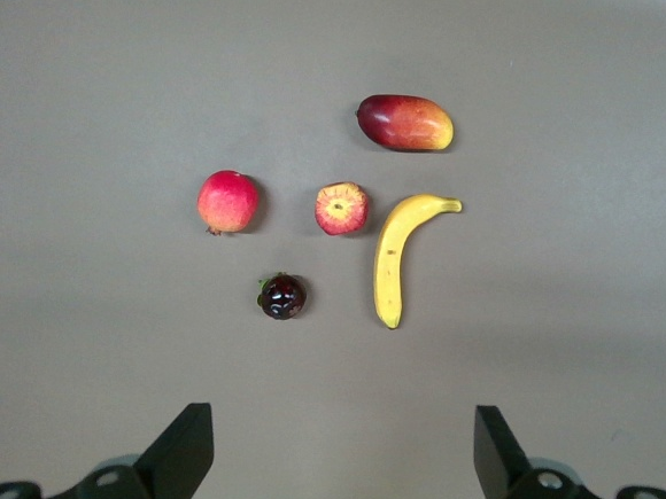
the banana @ column 393, row 257 distance to camera - 572 millimeters.
Vertical TCP aim correction toward the banana @ column 393, row 257 (wrist cam) - Up.
the banana @ column 393, row 257 side relative to gripper (left/right) - Right.
